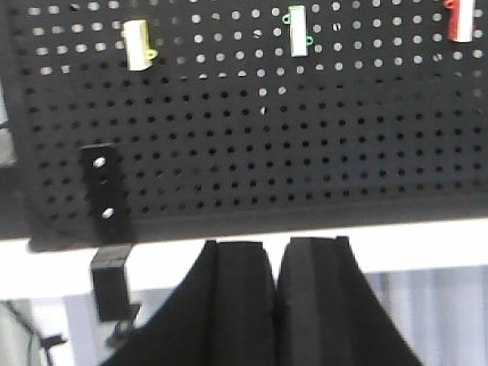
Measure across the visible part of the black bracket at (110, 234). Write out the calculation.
Actual size ~ 15.1 cm
Endpoints: (102, 144), (118, 321)
Apparent size = sqrt((118 - 102)**2 + (321 - 144)**2) = 178 px
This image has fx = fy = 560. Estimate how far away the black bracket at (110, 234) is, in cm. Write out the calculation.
Depth = focal length * actual size / apparent size = 560 * 15.1 / 178 = 47.5 cm
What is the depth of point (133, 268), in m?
0.477
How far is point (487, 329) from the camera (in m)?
1.358
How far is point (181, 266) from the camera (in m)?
0.476
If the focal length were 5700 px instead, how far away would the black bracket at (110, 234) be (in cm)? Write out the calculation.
Depth = focal length * actual size / apparent size = 5700 * 15.1 / 178 = 483.5 cm
